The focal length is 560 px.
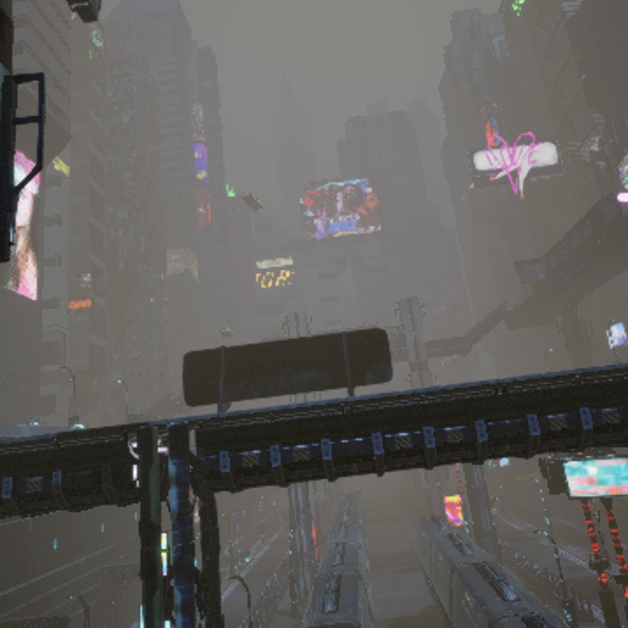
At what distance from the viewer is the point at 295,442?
15507 mm

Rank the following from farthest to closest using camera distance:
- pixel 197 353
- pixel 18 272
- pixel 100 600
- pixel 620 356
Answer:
1. pixel 620 356
2. pixel 18 272
3. pixel 100 600
4. pixel 197 353

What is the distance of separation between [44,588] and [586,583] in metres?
34.1

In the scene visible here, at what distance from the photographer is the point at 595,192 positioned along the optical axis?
76.6 meters

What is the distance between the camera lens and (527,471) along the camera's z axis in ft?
243

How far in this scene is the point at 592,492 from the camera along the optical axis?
22147 mm

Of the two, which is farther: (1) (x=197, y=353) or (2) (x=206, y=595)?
(1) (x=197, y=353)

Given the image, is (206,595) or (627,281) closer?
(206,595)

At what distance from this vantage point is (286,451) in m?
14.9

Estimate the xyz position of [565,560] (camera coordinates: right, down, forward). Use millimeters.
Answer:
(20050, 19395, 45565)

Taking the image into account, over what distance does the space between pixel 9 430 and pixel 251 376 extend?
18023mm

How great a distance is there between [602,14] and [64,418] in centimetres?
8102

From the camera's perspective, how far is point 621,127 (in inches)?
2274

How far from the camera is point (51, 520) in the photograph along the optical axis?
33.1m

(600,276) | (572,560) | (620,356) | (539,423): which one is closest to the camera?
(539,423)

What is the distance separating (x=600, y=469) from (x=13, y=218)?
21934 millimetres

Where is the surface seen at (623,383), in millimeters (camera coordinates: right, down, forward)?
(7931, 1721, 14374)

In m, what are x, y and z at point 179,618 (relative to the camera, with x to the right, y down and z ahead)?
(-3.27, 7.39, 14.26)

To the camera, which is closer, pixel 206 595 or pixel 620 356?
pixel 206 595

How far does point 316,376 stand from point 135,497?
25.2 ft

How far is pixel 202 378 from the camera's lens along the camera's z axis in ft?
69.5

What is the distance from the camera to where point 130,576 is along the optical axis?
38547 mm

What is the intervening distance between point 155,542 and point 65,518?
930 inches
